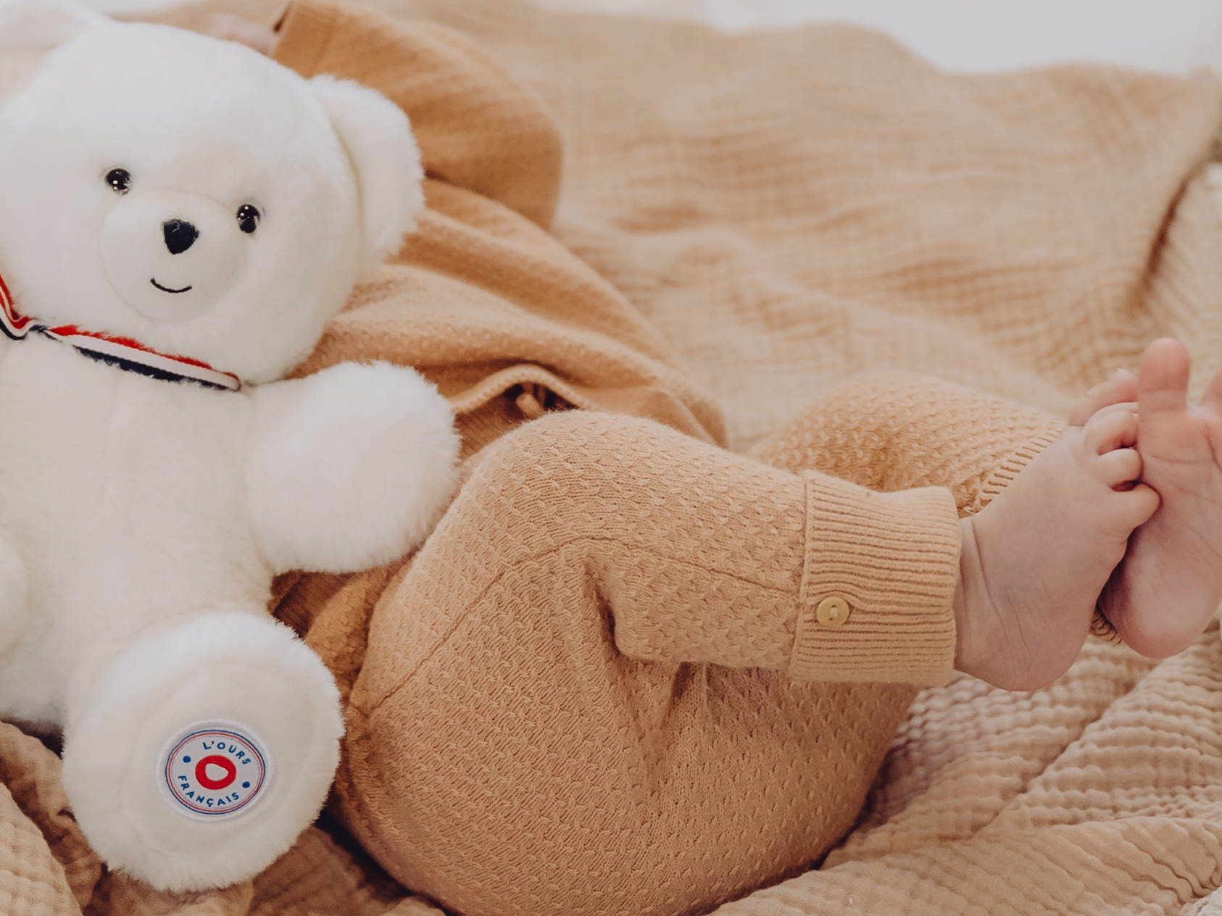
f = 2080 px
> Could a parallel gripper set to 10 centimeters close around the knitted beige romper?
no
> Tell me the distance from the viewpoint to the red white blue striped ribbon. [cm] A rough figure will do.
65 centimeters
